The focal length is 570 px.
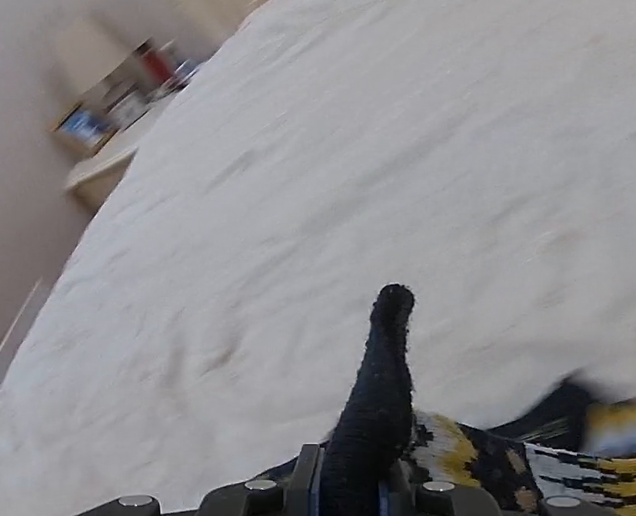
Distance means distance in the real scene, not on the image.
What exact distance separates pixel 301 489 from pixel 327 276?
1.385ft

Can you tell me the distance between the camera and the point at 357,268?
0.508 m

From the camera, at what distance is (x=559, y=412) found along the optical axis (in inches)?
12.45

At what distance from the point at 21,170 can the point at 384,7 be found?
47.46 inches

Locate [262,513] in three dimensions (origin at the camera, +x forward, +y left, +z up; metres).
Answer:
(0.092, 0.010, -0.044)

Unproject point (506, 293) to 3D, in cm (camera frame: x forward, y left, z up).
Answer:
(40.3, -13.7, -2.4)

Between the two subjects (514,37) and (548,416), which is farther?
(514,37)

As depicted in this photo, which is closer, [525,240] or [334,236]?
[525,240]

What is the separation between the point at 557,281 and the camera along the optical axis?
38.6 cm

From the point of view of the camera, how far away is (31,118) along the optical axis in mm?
1610

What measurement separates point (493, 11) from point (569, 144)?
1.154 ft

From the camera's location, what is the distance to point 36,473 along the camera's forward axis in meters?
0.549

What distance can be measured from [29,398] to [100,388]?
0.530ft

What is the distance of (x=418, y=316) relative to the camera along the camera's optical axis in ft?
1.419

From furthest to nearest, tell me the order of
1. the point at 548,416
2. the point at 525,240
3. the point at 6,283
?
the point at 6,283
the point at 525,240
the point at 548,416

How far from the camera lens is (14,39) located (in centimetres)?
159.2

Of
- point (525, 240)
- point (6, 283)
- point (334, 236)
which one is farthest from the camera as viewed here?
point (6, 283)

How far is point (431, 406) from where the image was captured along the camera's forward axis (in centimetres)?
37.1

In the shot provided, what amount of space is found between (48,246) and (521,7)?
56.97 inches

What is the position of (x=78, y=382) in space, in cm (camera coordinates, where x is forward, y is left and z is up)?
(62.4, 28.6, -14.0)

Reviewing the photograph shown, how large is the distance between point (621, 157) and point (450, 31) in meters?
0.392

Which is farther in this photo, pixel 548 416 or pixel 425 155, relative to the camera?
pixel 425 155

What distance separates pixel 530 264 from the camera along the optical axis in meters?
0.410
